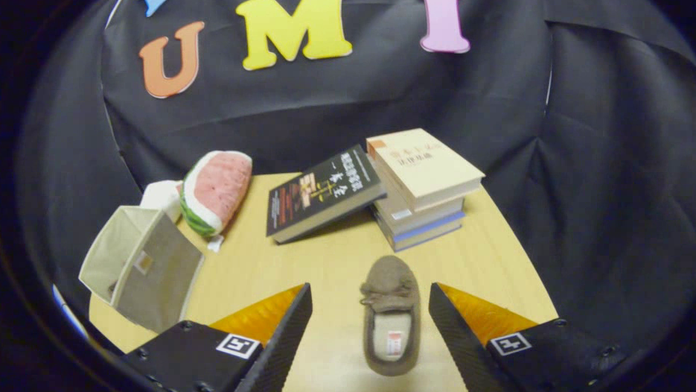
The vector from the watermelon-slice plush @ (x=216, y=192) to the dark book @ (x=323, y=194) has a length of 26.7 cm.
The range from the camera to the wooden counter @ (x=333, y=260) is 44.5 cm.
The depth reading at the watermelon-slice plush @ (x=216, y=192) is 50.9 cm.
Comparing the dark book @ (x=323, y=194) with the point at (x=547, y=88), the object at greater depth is the point at (x=547, y=88).
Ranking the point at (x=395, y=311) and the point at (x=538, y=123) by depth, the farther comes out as the point at (x=538, y=123).
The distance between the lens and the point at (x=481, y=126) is 72.3 cm.
